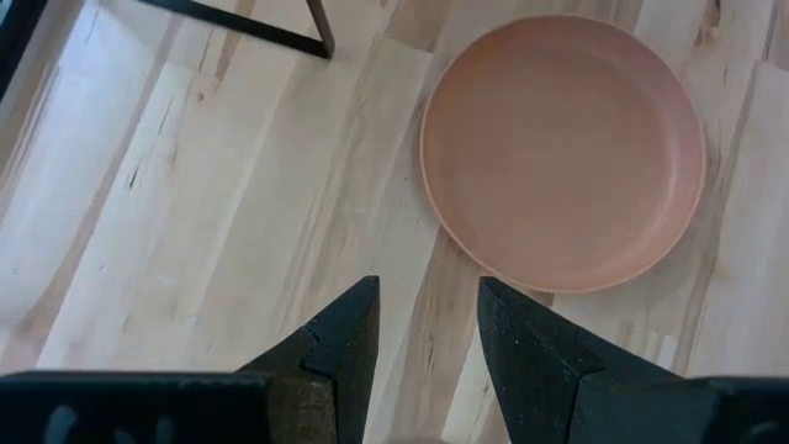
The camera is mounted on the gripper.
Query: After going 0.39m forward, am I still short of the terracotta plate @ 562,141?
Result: nope
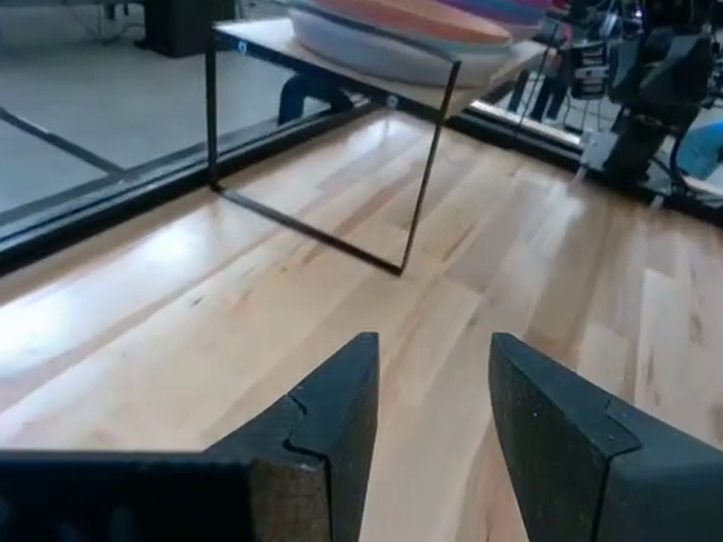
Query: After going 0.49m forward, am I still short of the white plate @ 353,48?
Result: nope
